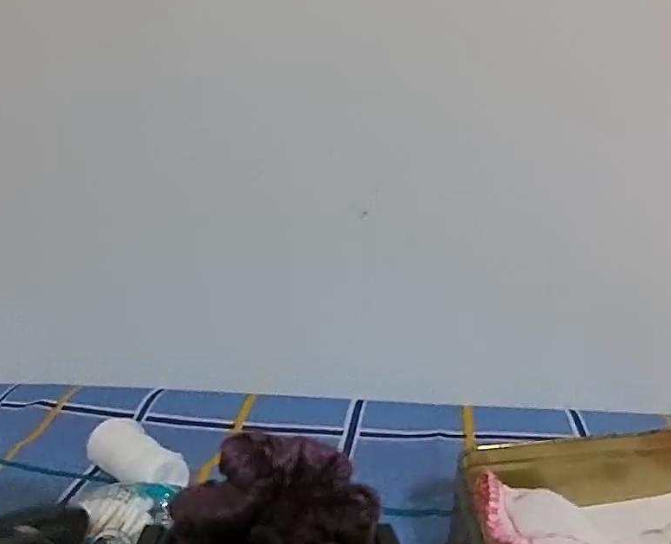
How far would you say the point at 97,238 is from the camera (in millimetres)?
388

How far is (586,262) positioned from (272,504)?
0.305 m

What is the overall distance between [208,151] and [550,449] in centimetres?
28.4

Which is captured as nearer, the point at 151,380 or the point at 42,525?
the point at 42,525

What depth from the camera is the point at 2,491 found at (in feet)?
0.896

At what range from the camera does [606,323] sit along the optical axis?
1.113 ft

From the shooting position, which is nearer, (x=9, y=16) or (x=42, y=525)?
(x=42, y=525)

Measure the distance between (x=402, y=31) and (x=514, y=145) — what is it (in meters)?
0.100

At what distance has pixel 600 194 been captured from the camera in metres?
0.320

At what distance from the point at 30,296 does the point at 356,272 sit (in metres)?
0.282

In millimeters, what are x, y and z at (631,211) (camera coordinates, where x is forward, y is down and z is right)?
(318, -51, 199)

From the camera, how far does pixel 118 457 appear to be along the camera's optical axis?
27.4cm

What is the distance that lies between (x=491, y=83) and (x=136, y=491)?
314 millimetres

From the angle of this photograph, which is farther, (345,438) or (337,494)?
(345,438)

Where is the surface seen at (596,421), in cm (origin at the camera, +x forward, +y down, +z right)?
(33.5, 9.5, 18.9)

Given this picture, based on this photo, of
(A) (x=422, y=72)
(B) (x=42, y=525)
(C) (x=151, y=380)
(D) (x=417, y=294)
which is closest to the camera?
(B) (x=42, y=525)

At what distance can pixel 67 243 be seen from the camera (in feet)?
1.289

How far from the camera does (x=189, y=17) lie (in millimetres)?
335

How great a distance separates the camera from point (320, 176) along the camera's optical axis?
0.351m

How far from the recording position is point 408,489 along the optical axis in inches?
10.71

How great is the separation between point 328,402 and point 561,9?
32.1cm

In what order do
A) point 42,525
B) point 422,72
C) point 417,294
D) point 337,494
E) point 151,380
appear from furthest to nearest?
point 151,380 > point 417,294 > point 422,72 > point 42,525 > point 337,494

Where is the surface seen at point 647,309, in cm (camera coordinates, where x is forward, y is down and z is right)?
(33.1, 1.3, 22.2)
